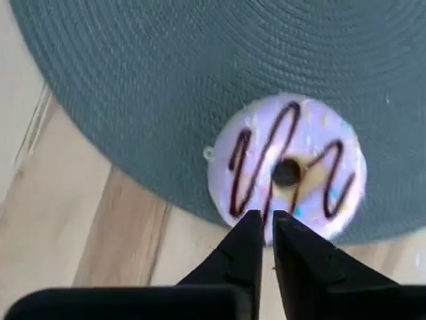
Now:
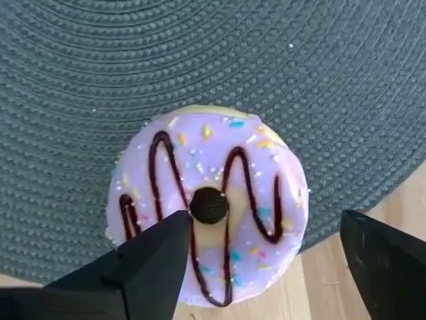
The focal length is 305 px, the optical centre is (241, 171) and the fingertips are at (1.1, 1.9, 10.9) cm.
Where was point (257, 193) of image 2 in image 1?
[335, 178]
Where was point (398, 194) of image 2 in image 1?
[403, 241]
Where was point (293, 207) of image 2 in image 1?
[351, 202]
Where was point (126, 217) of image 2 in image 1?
[239, 144]
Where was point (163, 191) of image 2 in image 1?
[275, 142]
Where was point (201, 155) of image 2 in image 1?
[314, 132]
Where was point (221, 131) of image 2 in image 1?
[334, 125]
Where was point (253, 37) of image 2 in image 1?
[366, 81]
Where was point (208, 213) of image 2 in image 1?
[280, 178]
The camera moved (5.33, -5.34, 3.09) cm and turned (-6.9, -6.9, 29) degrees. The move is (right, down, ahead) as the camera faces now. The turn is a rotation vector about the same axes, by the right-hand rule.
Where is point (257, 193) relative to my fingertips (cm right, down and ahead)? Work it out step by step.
Same point in image 1: (335, 178)
Lens distortion: small
Without the rotation = (335, 178) rotated by (6.9, 6.9, -29) degrees = (359, 83)
Shift in y = 83 - 193 = -110 px
Pixels from centre = 83 - 171 = -88 px
Depth = (focal length * move down - pixels from centre * move ahead) / shift = (305 * (-5.34) - (-88) * 3.09) / (-110) = (-1628.7 - (-271.92)) / (-110) = -1356.78 / (-110) = 12.3 cm
Right of the camera = (x - centre x) * depth / focal length = (257 - 241) * 12.3 / 305 = 0.6 cm
Down from the camera = (y - centre y) * depth / focal length = (193 - 171) * 12.3 / 305 = 0.9 cm
From the fingertips = (right, down, depth) - fingertips = (0.6, 0.9, 12.3) - (1.1, 1.9, 10.9) = (-0.5, -1.0, 1.4) cm
Would closing now pinch that exact spot? no
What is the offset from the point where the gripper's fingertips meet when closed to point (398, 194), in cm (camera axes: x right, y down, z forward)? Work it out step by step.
Same point in image 1: (403, 241)
Lens distortion: small
Without the rotation = (403, 241) rotated by (6.9, 6.9, -29) degrees = (457, 106)
Shift in y = 106 - 194 = -88 px
Pixels from centre = 106 - 171 = -65 px
Depth = (focal length * move down - pixels from centre * move ahead) / shift = (305 * (-5.34) - (-65) * 3.09) / (-88) = (-1628.7 - (-200.85)) / (-88) = -1427.85 / (-88) = 16.2 cm
Right of the camera = (x - centre x) * depth / focal length = (398 - 241) * 16.2 / 305 = 8.3 cm
Down from the camera = (y - centre y) * depth / focal length = (194 - 171) * 16.2 / 305 = 1.2 cm
From the fingertips = (right, down, depth) - fingertips = (8.3, 1.2, 16.2) - (1.1, 1.9, 10.9) = (7.2, -0.7, 5.3) cm
Would closing now pinch that exact spot? no
